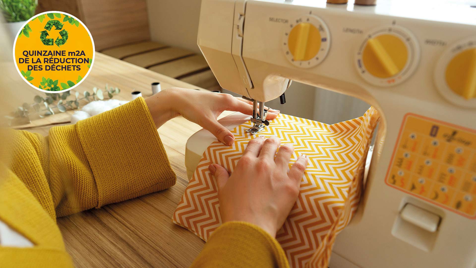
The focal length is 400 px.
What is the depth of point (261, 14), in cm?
40.8
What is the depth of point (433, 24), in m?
0.326
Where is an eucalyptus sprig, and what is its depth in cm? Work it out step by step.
Location: (57, 104)
Opposite edges: (8, 118), (118, 88)
Span in pixels = √((118 − 8)² + (118 − 88)²) = 114 px
Actual span ≈ 20.4 cm
Distance = focal length × actual span / span in pixels = 400 × 20.4 / 114 = 71.6 cm
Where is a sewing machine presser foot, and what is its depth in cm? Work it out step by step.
Location: (258, 116)
Opposite edges: (257, 100), (258, 131)
Span in pixels = √((258 − 257)² + (131 − 100)²) = 31 px
Actual span ≈ 3.9 cm
Distance = focal length × actual span / span in pixels = 400 × 3.9 / 31 = 50.3 cm
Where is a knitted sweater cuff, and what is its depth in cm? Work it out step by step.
Location: (125, 152)
Opposite edges: (108, 110), (142, 194)
Span in pixels = √((142 − 108)² + (194 − 110)²) = 91 px
Actual span ≈ 11.1 cm
Distance = focal length × actual span / span in pixels = 400 × 11.1 / 91 = 48.8 cm
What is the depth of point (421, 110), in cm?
34.2
